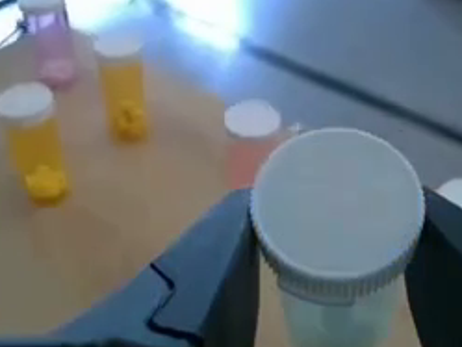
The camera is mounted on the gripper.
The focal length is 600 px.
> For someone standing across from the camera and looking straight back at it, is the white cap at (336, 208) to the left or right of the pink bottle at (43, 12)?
left
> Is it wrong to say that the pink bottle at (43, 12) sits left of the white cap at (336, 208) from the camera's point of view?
no
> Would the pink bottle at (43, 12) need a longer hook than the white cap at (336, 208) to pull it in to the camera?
yes
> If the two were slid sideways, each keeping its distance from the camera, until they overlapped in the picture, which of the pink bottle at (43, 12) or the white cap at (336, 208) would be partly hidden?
the pink bottle
